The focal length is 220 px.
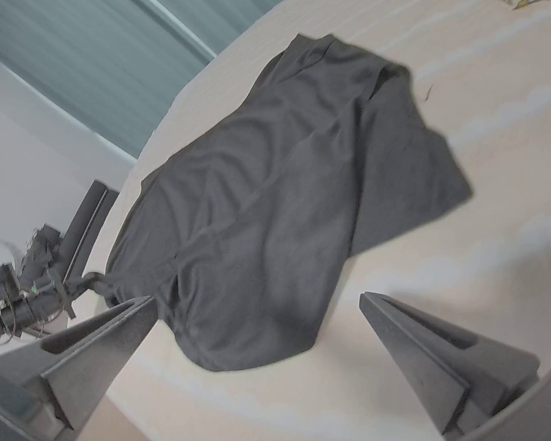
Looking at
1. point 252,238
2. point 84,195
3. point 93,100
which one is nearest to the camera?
point 252,238

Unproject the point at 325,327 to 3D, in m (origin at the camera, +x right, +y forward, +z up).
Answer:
(0.029, 0.126, -0.062)

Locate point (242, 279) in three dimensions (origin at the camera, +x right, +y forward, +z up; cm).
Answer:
(-2.6, 18.1, -4.8)

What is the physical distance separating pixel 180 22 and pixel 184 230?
1601 mm

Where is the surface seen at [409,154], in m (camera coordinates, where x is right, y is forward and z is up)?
(0.091, 0.135, 0.041)

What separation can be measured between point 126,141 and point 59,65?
3.441ft

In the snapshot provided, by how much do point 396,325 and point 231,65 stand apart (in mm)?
796

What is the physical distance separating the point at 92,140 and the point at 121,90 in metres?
0.78

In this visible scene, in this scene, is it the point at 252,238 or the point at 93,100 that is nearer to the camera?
the point at 252,238

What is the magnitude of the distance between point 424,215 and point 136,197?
0.68 metres

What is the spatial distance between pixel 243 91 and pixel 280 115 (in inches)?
8.43

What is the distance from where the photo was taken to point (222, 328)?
168 millimetres

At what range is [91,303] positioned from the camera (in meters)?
0.44

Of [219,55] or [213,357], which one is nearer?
[213,357]

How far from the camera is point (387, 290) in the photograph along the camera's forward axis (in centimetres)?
11.6

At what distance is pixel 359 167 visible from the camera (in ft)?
0.52

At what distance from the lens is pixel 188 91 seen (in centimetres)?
96.9

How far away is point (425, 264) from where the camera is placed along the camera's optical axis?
109 mm

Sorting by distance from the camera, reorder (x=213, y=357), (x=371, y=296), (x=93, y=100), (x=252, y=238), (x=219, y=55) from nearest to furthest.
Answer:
(x=371, y=296)
(x=213, y=357)
(x=252, y=238)
(x=219, y=55)
(x=93, y=100)

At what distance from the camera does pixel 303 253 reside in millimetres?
158

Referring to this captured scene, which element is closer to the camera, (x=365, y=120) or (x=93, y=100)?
(x=365, y=120)

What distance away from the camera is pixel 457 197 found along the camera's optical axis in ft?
0.35

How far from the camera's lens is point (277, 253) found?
172 millimetres
